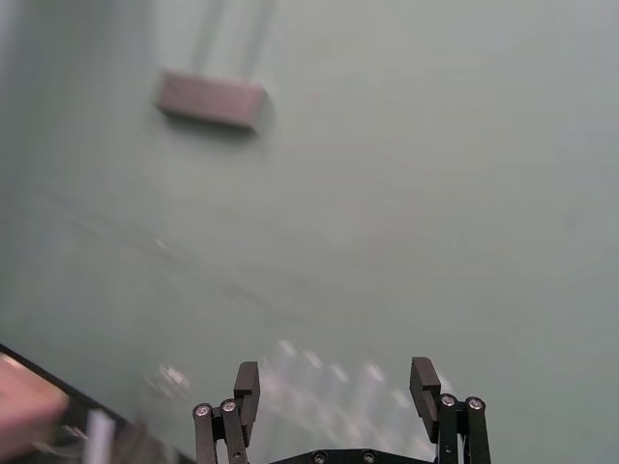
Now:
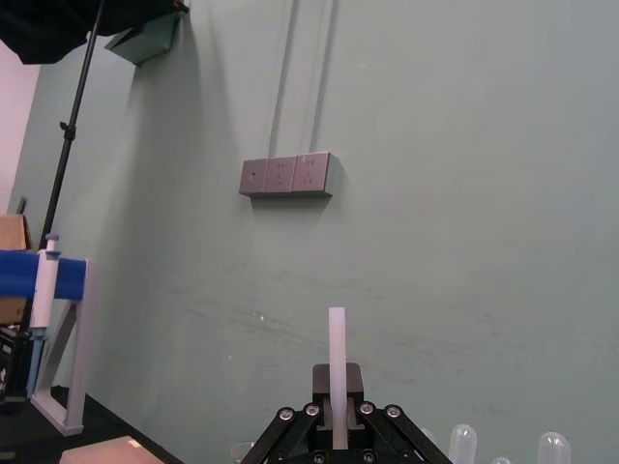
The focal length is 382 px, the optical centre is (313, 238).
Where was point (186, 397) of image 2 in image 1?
[60, 313]
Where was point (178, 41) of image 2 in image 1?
out of view
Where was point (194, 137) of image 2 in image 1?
[104, 24]
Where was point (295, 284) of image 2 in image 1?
[202, 215]
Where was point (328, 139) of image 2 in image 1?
[263, 73]
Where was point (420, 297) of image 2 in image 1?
[324, 248]
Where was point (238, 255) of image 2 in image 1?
[142, 173]
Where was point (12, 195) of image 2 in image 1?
out of view
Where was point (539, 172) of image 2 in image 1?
[448, 158]
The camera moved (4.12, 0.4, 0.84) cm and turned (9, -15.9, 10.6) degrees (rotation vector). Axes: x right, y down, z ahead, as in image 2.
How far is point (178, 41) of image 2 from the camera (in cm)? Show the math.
In image 1: out of view, so can't triangulate
Depth by eye ≈ 133.7 cm
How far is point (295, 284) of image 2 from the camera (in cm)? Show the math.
In image 1: (202, 215)
Lens distortion: small
With the camera's turn undone = (202, 215) rotated by (-9, 15.9, -10.6) degrees = (314, 285)
Shift in x = 314 - 295 = 19 px
Pixels from centre = 314 - 313 = 1 px
Depth = (focal length · move right - pixels from centre · move ahead) / shift = (382 · 4.12 - 1 · 0.84) / 19 = (1573.84 - 0.84) / 19 = 1573 / 19 = 82.8 cm
